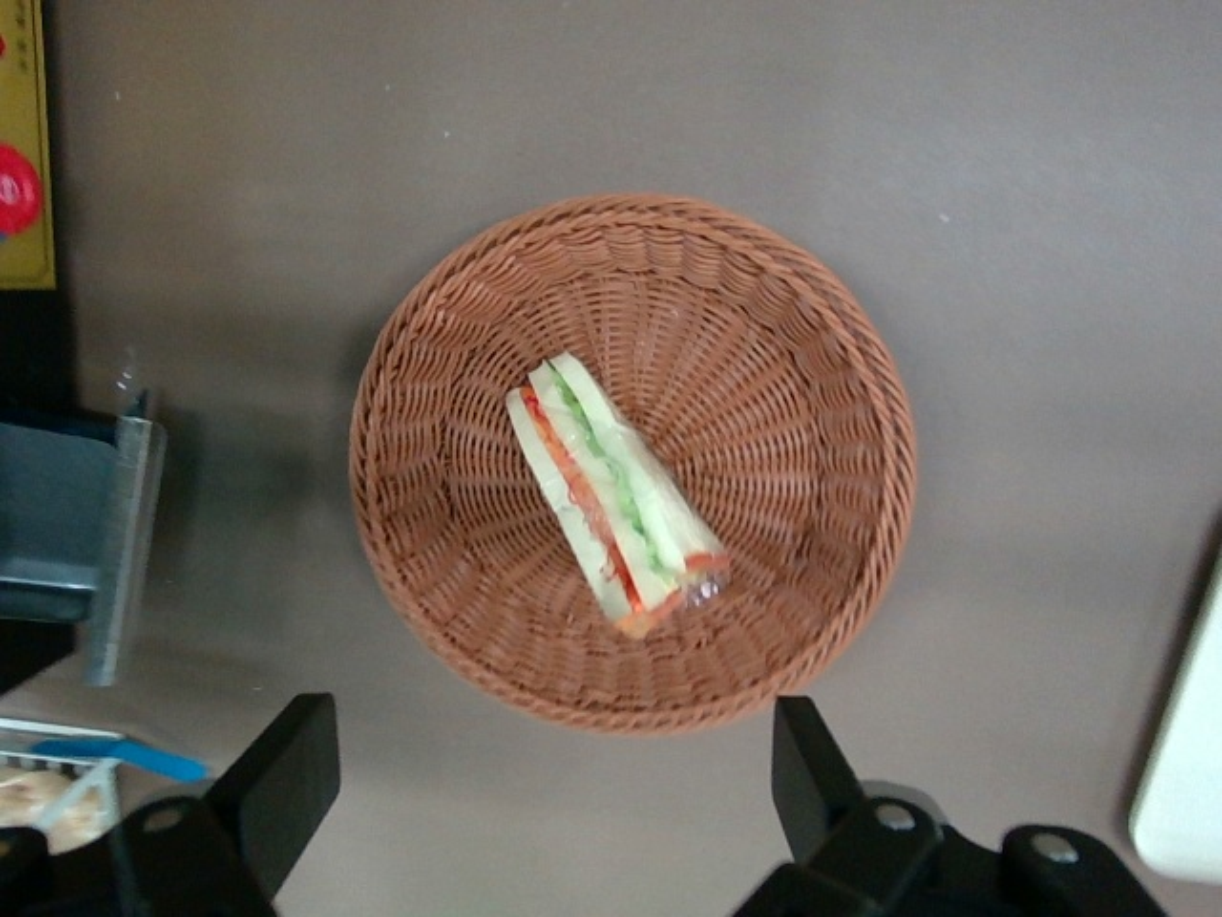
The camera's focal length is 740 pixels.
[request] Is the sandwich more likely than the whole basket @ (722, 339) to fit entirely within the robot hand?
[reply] yes
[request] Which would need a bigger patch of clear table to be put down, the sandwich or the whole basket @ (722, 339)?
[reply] the whole basket
